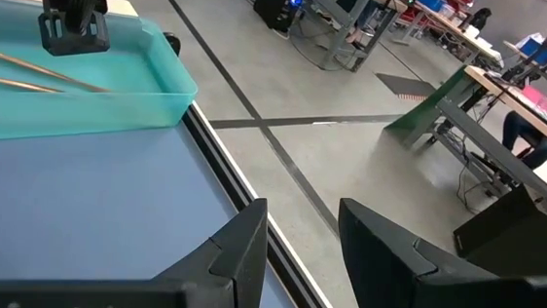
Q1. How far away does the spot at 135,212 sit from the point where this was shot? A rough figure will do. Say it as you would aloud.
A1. Thirty-five centimetres.

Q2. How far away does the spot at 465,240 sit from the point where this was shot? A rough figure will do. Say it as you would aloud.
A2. Two hundred seven centimetres.

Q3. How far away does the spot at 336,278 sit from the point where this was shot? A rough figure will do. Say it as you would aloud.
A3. One hundred fifty centimetres.

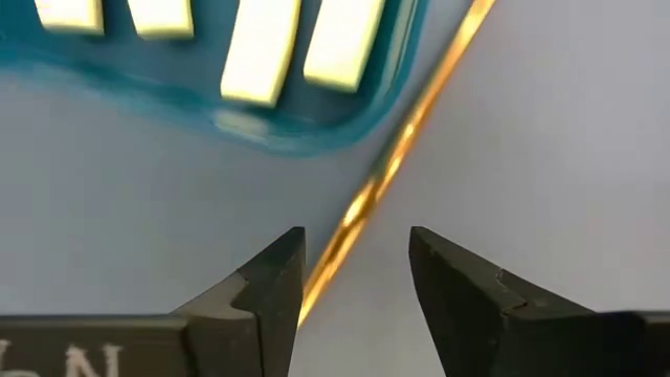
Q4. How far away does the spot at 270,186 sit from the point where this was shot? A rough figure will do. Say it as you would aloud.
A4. Fourteen centimetres.

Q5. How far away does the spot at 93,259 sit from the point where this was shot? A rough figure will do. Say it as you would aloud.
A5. Fifteen centimetres.

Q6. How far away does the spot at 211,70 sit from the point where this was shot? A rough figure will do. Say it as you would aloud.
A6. Thirteen centimetres.

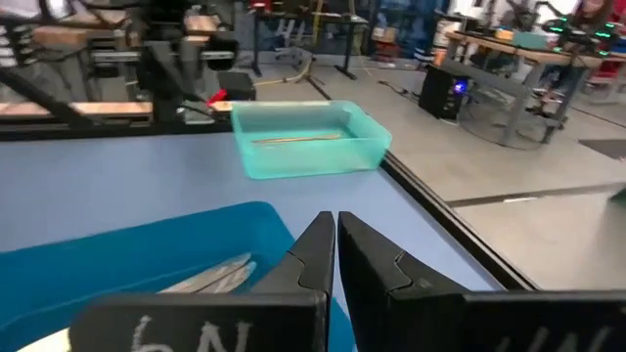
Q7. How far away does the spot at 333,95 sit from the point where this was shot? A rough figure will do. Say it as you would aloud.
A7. Three hundred eighty-eight centimetres.

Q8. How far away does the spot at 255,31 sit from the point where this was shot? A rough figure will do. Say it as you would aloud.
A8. Four hundred thirty-two centimetres.

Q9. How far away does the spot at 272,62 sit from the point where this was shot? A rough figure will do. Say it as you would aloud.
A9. Four hundred sixty-three centimetres.

